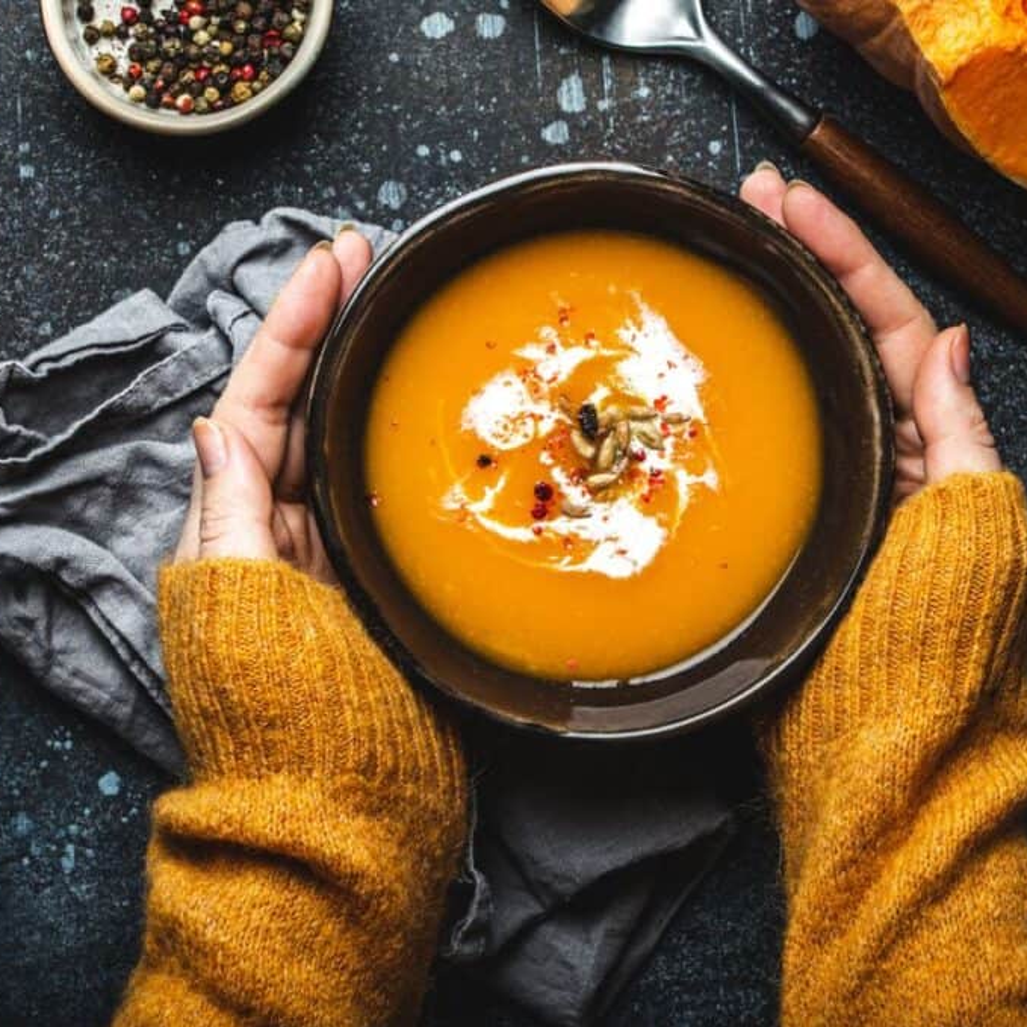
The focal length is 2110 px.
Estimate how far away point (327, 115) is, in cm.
68.1
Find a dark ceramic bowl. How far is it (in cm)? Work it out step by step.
Location: (825, 360)
Edge pixels: (350, 304), (856, 583)
Apparent size = √((856 - 350)² + (583 - 304)²) = 578 px
True size ≈ 16.5 cm
Distance = focal length × true size / apparent size = 2110 × 16.5 / 578 = 60.2 cm
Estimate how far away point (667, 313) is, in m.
0.613
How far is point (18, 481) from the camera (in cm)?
65.4
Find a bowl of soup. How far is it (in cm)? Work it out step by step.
Location: (601, 451)
Edge pixels: (322, 353), (874, 543)
Apparent size = √((874 - 322)² + (543 - 353)²) = 584 px
True size ≈ 16.9 cm
Distance = focal length × true size / apparent size = 2110 × 16.9 / 584 = 61.1 cm
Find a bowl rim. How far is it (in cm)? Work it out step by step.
Location: (374, 607)
Edge pixels: (309, 394), (890, 519)
Apparent size = √((890 - 309)² + (519 - 394)²) = 594 px
True size ≈ 16.8 cm
Distance = focal length × true size / apparent size = 2110 × 16.8 / 594 = 59.7 cm
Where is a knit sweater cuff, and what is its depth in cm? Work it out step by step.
Location: (292, 684)
Edge pixels: (159, 599), (463, 788)
Apparent size = √((463 - 159)² + (788 - 599)²) = 358 px
True size ≈ 10.3 cm
Distance = focal length × true size / apparent size = 2110 × 10.3 / 358 = 60.7 cm
